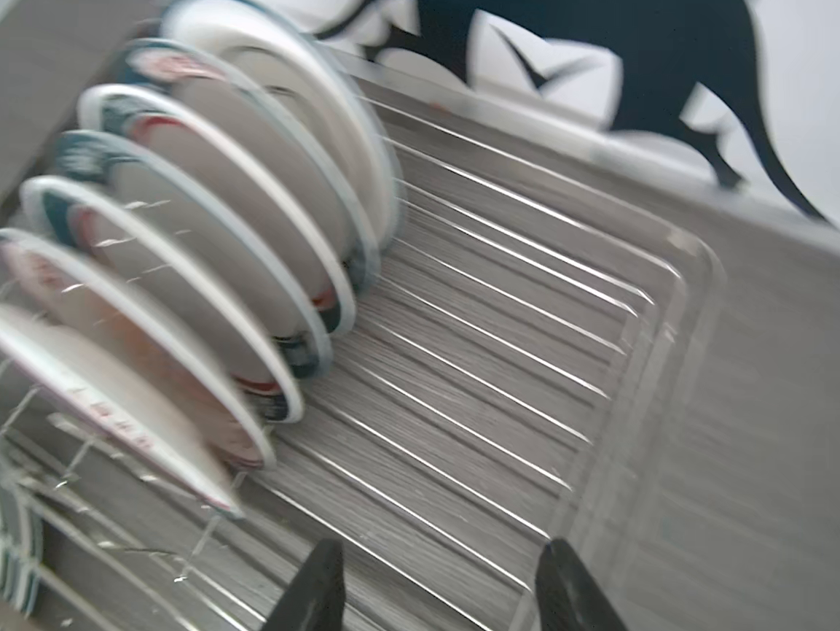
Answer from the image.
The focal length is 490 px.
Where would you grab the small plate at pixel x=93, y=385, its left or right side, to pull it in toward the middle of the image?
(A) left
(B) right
(B)
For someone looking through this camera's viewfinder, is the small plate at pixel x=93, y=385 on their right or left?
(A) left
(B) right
(A)
